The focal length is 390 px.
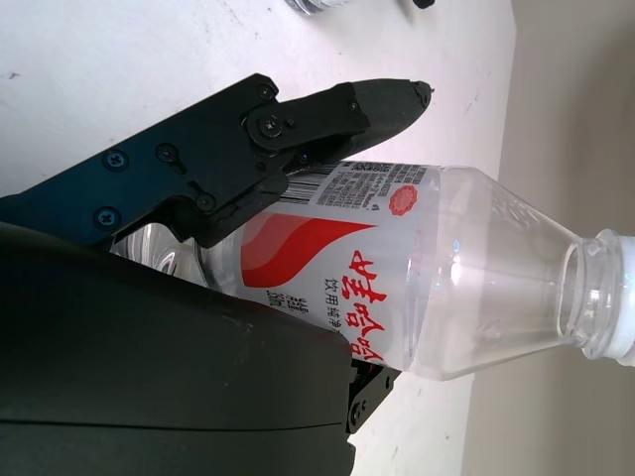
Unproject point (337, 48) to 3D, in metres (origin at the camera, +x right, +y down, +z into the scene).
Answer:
(0.008, -0.131, 0.267)

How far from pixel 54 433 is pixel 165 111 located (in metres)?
0.148

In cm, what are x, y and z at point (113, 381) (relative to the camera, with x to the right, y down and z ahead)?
(-2.8, 1.9, 5.1)

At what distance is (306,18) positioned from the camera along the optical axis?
0.784 ft

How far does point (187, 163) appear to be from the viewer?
0.074m

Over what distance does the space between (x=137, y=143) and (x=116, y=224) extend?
0.015m

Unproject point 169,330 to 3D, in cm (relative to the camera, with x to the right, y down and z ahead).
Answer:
(-2.3, 1.4, 5.8)

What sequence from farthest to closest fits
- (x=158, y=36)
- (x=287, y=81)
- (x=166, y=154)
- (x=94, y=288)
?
(x=287, y=81), (x=158, y=36), (x=166, y=154), (x=94, y=288)

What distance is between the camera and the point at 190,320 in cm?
6.0

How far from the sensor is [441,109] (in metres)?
0.431

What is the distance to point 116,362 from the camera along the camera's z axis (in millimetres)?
52

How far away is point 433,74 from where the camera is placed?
40.9 centimetres

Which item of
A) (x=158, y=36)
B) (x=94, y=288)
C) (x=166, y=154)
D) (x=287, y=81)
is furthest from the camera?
(x=287, y=81)

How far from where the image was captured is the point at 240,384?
0.067 meters

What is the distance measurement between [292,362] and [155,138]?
0.050m

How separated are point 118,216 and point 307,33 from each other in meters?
0.214

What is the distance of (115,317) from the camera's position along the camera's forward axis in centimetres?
5.2

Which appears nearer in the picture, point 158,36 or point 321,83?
point 158,36

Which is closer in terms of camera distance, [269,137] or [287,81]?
[269,137]

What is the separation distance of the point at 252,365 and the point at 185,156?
0.041m

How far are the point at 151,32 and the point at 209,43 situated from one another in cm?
3.0

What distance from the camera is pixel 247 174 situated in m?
0.079

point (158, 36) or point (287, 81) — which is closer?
point (158, 36)
